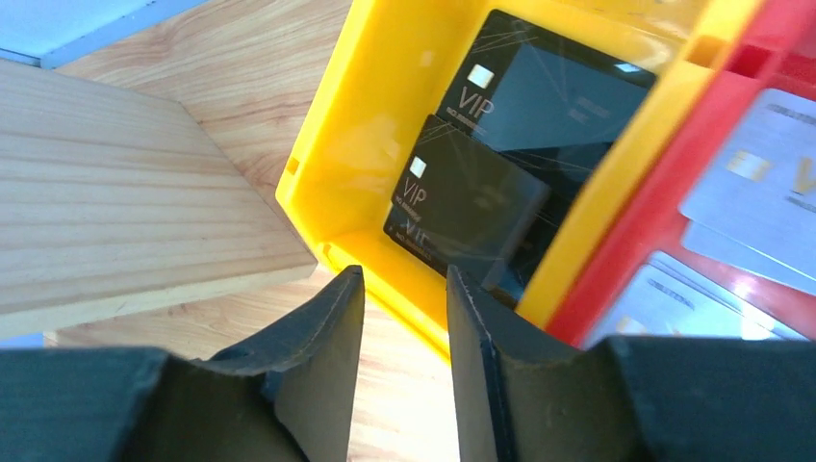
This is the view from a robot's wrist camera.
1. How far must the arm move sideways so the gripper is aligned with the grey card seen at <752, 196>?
Right: 139 millimetres
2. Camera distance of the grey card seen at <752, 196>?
156 millimetres
